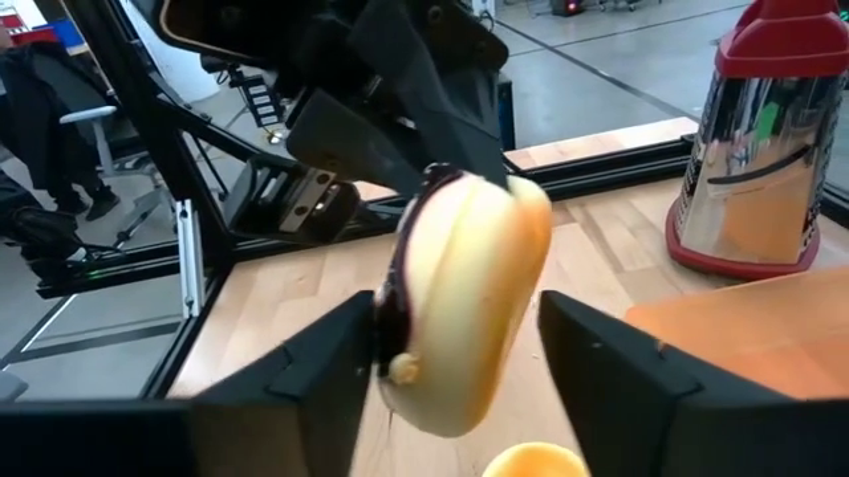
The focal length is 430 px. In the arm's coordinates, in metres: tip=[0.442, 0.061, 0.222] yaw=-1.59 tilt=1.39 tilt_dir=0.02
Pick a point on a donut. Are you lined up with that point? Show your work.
Donut: at (460, 304)
Going straight down, the gripper lands at: (464, 309)
Gap right in the image ≈ 0.000 m
Gap up in the image ≈ -0.013 m
Image right, in the arm's axes = (cos(yaw), sin(yaw)) = (cos(-1.59), sin(-1.59)) = (-0.019, -1.000)
Image up, in the arm's axes = (-sin(yaw), cos(yaw)) = (1.000, -0.019)
Move = gap right * image right + gap up * image up = 0.000 * (-0.019, -1.000) + (-0.013) * (1.000, -0.019) = (-0.013, 0.000) m
New position = tip + move = (0.442, 0.061) + (-0.013, 0.000) = (0.429, 0.061) m
Length of the move = sqrt((-0.013)^2 + 0.000^2) = 0.013 m
Lined up (within 0.02 m)? 0.013 < 0.02, so yes
